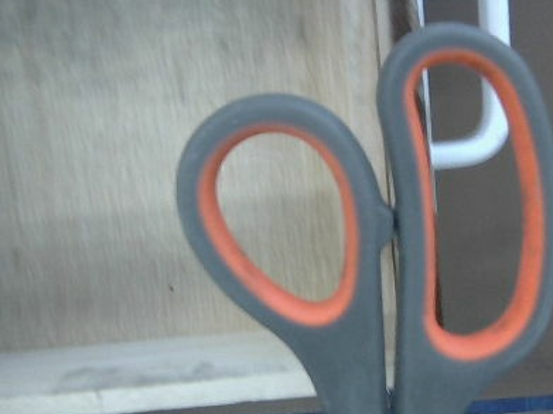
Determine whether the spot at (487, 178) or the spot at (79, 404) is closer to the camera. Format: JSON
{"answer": "spot at (79, 404)"}
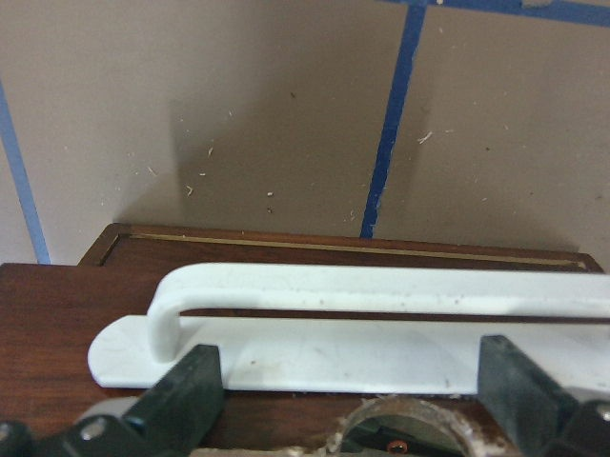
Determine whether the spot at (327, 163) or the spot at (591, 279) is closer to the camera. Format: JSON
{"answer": "spot at (591, 279)"}
